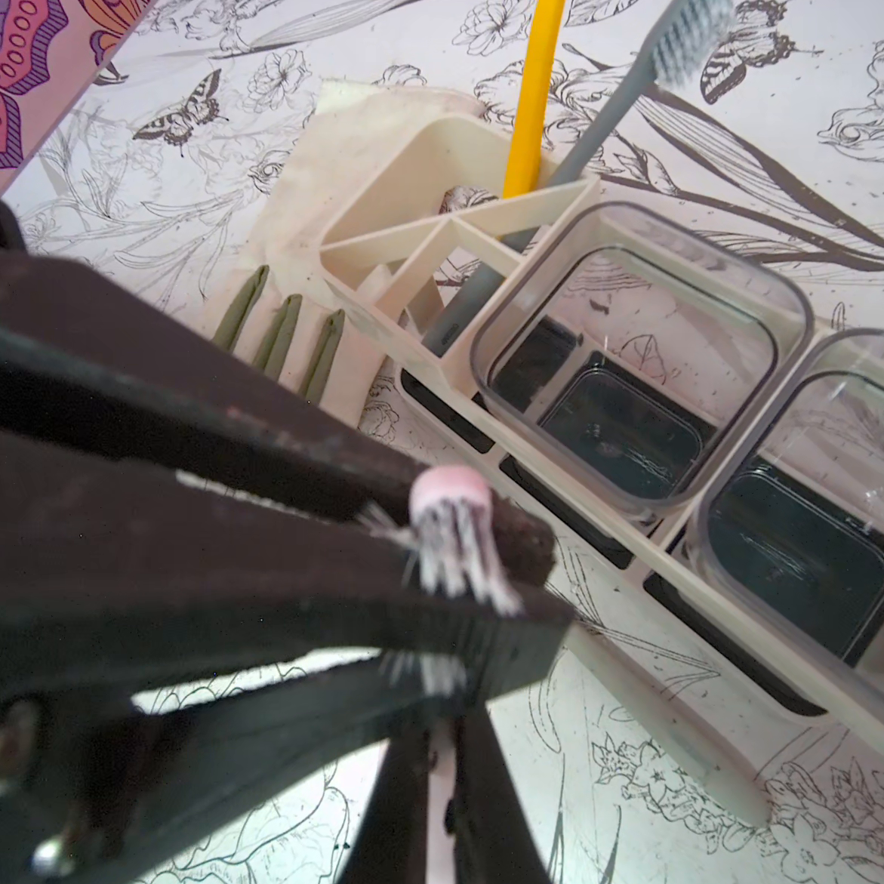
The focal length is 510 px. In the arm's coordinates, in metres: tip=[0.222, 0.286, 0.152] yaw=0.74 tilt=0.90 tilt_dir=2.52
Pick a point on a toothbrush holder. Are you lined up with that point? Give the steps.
Toothbrush holder: at (386, 172)
Spot straight below the gripper: (443, 724)
Offset right in the image ≈ -0.028 m
Offset up in the image ≈ 0.168 m
Image right, in the arm's axes = (cos(yaw), sin(yaw)) = (cos(0.74), sin(0.74)) = (0.738, 0.674)
Image up, in the arm's axes = (-sin(yaw), cos(yaw)) = (-0.674, 0.738)
Move = offset right × image right + offset up × image up = -0.028 × (0.738, 0.674) + 0.168 × (-0.674, 0.738) = (-0.134, 0.105) m
Target = tip + move = (0.222, 0.286) + (-0.134, 0.105) = (0.088, 0.391) m
Distance to move = √((-0.134)² + 0.105²) = 0.170 m
Lined up (within 0.02 m)? 0.170 ≥ 0.02, so no
